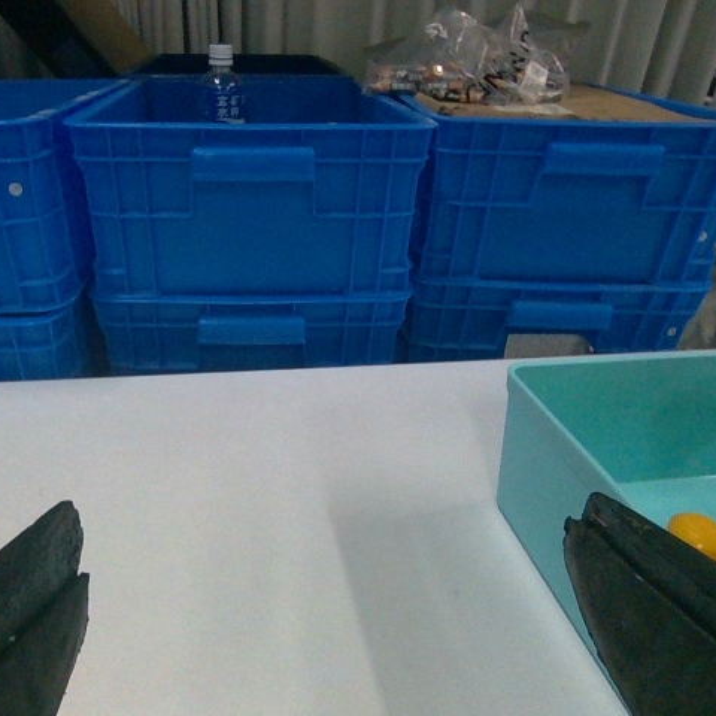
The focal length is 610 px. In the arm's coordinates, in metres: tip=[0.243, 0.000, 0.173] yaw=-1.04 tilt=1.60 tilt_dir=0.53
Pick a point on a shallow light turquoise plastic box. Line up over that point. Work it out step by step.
Shallow light turquoise plastic box: at (639, 428)
Going straight down, the gripper lands: below the image
Error right in the image: about 0.233 m
Error up in the image: about 0.252 m
Image right, in the arm's axes = (cos(yaw), sin(yaw)) = (cos(-1.04), sin(-1.04)) = (0.506, -0.862)
Image up, in the arm's axes = (-sin(yaw), cos(yaw)) = (0.862, 0.506)
Move = error right * image right + error up * image up = 0.233 * (0.506, -0.862) + 0.252 * (0.862, 0.506) = (0.335, -0.073) m
Goal = tip + move = (0.243, 0.000) + (0.335, -0.073) = (0.578, -0.073) m
Distance to move = sqrt(0.335^2 + (-0.073)^2) = 0.343 m
Lined up before moving (within 0.02 m)? 0.343 >= 0.02, so no
